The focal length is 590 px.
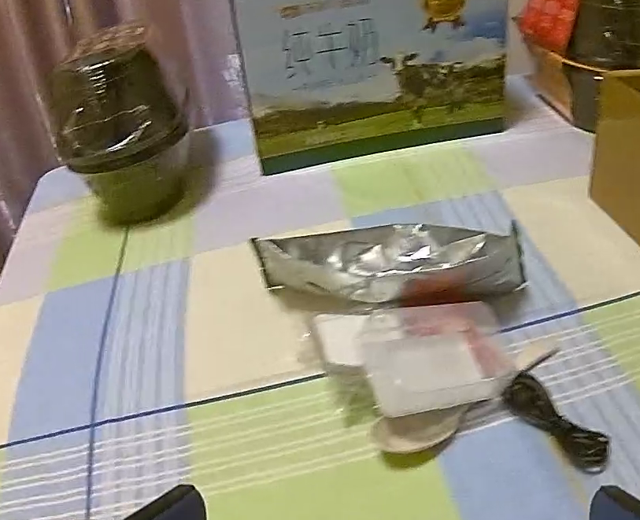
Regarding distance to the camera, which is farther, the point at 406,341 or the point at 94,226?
the point at 94,226

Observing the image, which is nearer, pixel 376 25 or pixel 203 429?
pixel 203 429

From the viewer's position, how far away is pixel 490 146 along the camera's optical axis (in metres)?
0.621

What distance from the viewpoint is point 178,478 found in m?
0.344

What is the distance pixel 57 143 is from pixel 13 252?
14.7 centimetres

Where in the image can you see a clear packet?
(412, 359)

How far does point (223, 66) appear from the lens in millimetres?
1515

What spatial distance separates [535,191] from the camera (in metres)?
0.543

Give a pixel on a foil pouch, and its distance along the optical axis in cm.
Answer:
(390, 264), 40.0 cm

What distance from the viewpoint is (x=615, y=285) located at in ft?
1.397

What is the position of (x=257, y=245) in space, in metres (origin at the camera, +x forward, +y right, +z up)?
(0.407, -0.044, 0.011)

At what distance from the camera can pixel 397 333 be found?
378mm

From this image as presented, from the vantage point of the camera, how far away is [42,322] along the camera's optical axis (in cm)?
48.8

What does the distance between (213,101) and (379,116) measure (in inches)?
41.63

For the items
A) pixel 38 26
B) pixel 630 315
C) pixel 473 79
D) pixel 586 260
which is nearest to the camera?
pixel 630 315

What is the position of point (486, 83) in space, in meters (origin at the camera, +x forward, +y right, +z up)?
(0.608, 0.174, 0.197)

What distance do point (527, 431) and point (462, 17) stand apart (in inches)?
16.54

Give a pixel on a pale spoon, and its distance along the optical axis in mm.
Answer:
(412, 437), 332 mm

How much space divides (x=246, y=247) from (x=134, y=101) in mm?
173

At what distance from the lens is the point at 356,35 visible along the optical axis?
1.810 ft

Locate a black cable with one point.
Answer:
(583, 448)

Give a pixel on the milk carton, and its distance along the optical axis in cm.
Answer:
(379, 68), 57.7 cm
